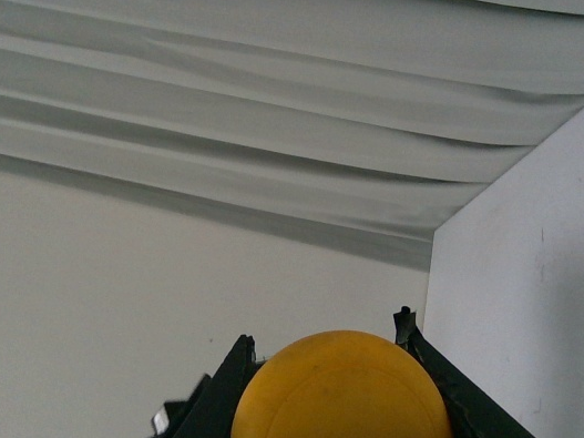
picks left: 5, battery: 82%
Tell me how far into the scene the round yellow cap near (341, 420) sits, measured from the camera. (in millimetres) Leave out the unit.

69

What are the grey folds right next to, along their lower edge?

a plain pale surface

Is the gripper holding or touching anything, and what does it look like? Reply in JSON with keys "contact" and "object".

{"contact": true, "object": "rounded yellow-orange object"}

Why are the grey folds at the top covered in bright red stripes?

They aren't striped; the folds are plain grey.

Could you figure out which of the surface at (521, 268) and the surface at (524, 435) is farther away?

surface at (521, 268)

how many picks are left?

There are 5 picks left.

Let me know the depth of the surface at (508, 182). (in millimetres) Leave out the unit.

695

